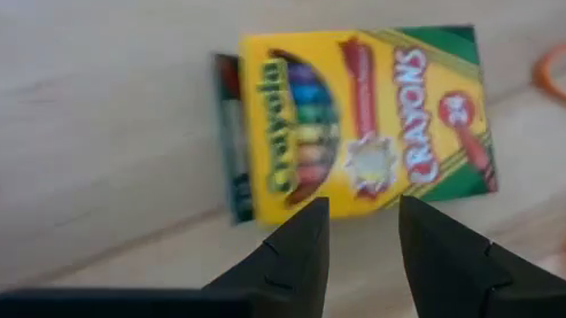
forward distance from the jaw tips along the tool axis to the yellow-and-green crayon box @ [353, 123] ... 40mm
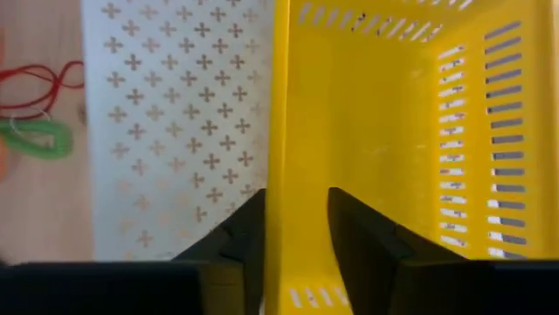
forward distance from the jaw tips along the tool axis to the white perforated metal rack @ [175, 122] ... 33mm
